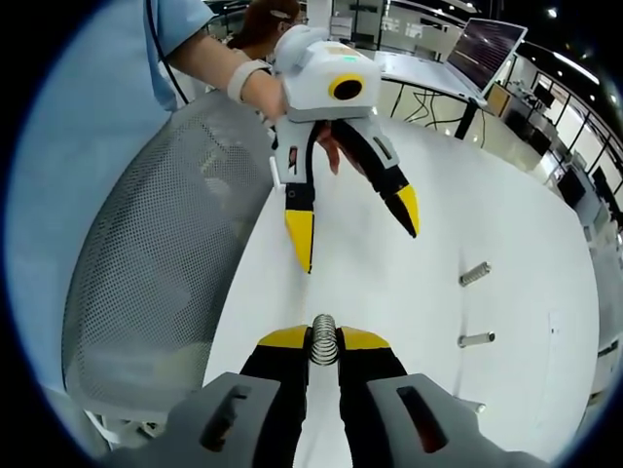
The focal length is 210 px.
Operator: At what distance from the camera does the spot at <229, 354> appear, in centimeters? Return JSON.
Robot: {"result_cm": 19.0}
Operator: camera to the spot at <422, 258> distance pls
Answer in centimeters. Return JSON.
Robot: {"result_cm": 25.1}
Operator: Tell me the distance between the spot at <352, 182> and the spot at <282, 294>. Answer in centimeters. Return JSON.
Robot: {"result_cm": 19.9}
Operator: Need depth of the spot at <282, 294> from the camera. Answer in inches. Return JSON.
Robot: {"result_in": 9.0}
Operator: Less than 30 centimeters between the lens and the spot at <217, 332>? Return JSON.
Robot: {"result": true}
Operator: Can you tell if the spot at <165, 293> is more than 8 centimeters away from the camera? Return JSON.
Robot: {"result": true}
